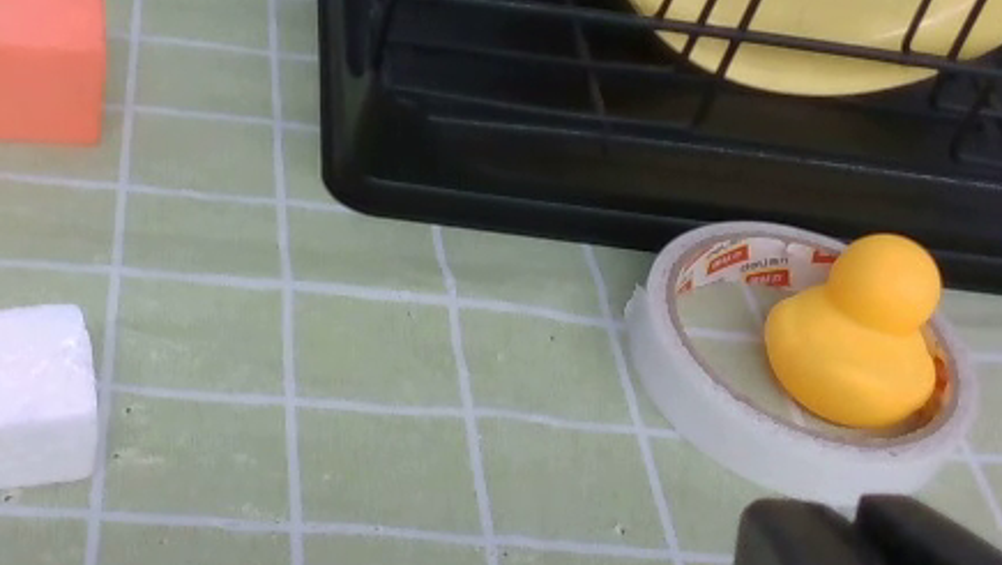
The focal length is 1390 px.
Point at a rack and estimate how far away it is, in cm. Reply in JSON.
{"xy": [501, 93], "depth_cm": 44.4}
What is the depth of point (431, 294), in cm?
41.4
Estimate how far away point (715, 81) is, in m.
0.433
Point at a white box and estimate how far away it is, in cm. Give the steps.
Position in the image: (19, 363)
Endpoints: (14, 309), (28, 484)
Apparent size = sqrt((28 - 14)**2 + (484 - 309)**2) = 176 px
True size ~ 4.2 cm
Distance from the camera = focal length * true size / apparent size = 1390 * 4.2 / 176 = 33.2 cm
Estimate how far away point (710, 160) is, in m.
0.433
